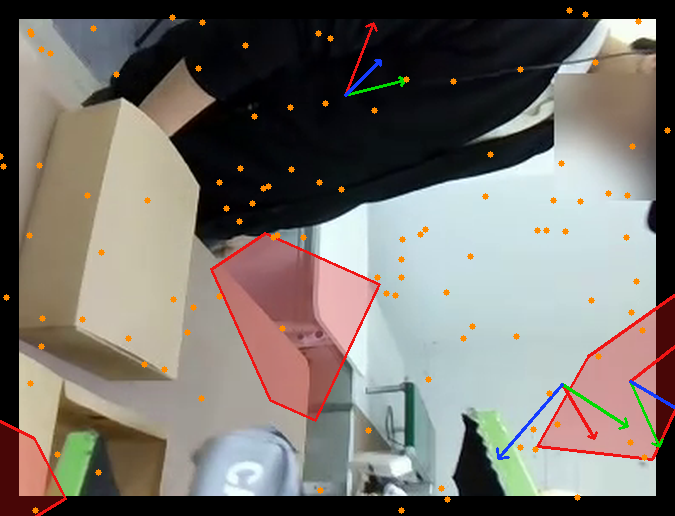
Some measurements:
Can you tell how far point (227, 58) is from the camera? Around 73 cm.
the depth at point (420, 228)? Around 323 cm.
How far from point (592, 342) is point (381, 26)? Around 344 cm.
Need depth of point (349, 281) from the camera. Around 180 cm.
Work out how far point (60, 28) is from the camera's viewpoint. Around 196 cm.
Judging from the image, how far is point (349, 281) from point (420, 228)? Around 151 cm.
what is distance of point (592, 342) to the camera Around 368 cm.
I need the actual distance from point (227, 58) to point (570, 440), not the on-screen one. Around 336 cm.
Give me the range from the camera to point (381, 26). Around 73 cm.
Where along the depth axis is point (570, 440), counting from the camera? Around 341 cm.
